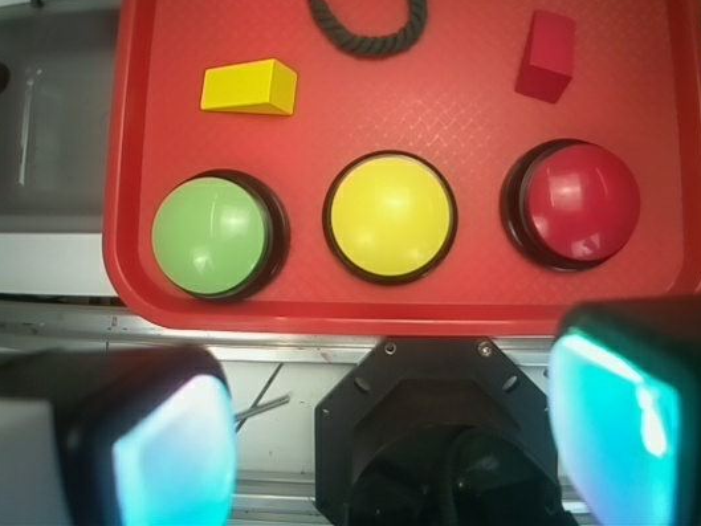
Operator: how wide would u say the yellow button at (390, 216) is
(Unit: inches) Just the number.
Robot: 3.1
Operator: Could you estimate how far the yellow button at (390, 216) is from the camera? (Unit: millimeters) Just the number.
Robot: 260
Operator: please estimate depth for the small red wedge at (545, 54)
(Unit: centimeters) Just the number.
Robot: 28.7
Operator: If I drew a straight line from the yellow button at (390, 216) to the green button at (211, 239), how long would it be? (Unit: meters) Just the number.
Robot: 0.107
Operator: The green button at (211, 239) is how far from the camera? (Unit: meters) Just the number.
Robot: 0.256
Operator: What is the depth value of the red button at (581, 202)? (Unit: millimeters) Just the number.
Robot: 267
